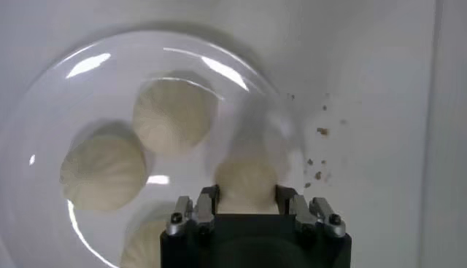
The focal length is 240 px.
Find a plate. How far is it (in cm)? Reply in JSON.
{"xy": [82, 96], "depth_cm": 25.1}
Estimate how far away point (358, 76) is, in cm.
31.1
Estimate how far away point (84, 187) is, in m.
0.220
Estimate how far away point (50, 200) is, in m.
0.255
